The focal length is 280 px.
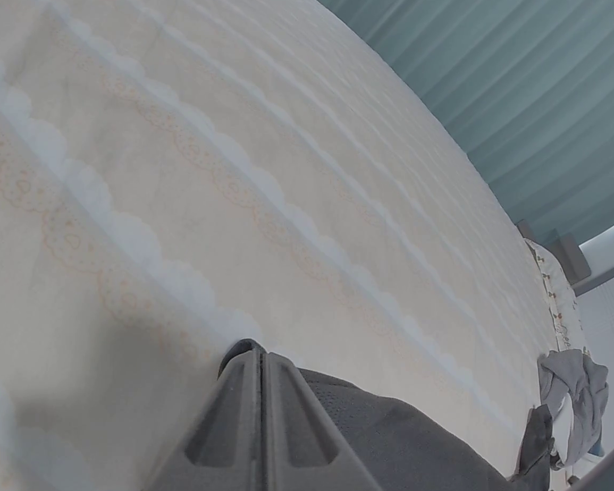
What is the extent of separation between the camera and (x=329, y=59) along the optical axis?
1.260 ft

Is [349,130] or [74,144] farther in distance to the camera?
[349,130]

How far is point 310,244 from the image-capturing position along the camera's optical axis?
16.1 centimetres

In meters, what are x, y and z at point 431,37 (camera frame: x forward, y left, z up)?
(0.952, -0.567, 0.853)

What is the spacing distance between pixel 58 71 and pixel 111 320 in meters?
0.133

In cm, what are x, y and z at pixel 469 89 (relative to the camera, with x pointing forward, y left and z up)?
(102.8, -73.6, 65.4)

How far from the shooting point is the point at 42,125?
7.8 cm

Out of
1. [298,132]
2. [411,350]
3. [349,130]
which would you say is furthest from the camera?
[349,130]

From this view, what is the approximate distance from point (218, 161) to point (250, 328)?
8.9 centimetres

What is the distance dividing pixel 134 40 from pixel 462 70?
4.320ft

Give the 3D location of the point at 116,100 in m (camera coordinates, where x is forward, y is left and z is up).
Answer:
(0.109, 0.097, 0.075)

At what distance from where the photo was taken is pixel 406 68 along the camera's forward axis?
1072 millimetres

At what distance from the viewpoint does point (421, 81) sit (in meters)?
1.083

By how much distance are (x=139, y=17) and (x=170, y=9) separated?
0.048 meters

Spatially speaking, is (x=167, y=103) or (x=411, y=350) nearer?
(x=167, y=103)

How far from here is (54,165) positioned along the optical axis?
0.259ft

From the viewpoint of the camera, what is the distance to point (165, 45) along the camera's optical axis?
0.153 m

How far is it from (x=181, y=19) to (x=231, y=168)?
178 mm

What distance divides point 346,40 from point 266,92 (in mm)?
584

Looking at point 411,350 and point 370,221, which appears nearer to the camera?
point 411,350

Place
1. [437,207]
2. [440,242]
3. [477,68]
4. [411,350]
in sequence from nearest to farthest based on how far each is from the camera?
1. [411,350]
2. [440,242]
3. [437,207]
4. [477,68]

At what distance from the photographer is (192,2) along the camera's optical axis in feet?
0.689

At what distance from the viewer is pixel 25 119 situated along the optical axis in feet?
0.239
